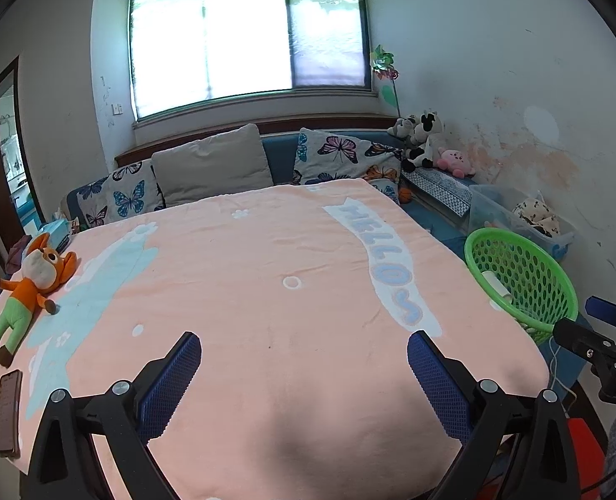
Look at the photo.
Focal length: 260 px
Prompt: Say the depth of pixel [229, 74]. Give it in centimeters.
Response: Looks like 165.1 centimeters.

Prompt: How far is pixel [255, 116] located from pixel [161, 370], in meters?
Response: About 2.075 meters apart.

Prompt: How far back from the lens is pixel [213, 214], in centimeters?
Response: Close to 56.7 centimeters.

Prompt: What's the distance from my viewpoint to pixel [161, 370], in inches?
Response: It's about 2.8 inches away.

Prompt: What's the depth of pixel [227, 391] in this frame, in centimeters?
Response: 21.3 centimeters, roughly.

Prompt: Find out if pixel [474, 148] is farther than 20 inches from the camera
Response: yep

